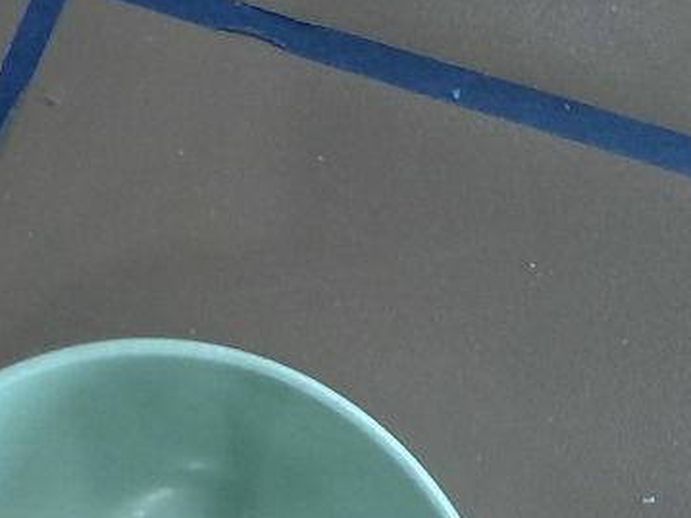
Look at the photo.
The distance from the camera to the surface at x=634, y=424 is 21.5 cm.
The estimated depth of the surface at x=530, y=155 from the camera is 22.6 cm.
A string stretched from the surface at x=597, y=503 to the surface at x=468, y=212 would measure 7.5 cm.
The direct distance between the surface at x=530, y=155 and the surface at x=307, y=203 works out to 5.8 cm.
